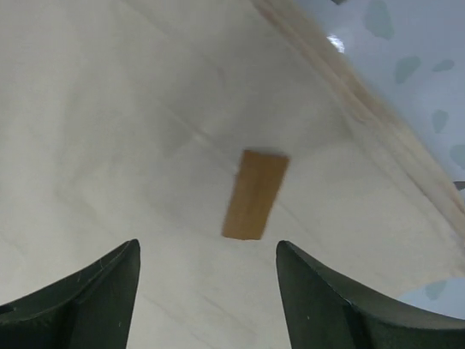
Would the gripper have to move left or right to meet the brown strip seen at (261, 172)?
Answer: right
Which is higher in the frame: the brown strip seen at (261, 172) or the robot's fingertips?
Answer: the brown strip seen at (261, 172)
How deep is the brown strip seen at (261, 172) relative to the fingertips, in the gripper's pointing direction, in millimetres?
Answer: approx. 46 mm
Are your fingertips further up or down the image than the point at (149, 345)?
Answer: up
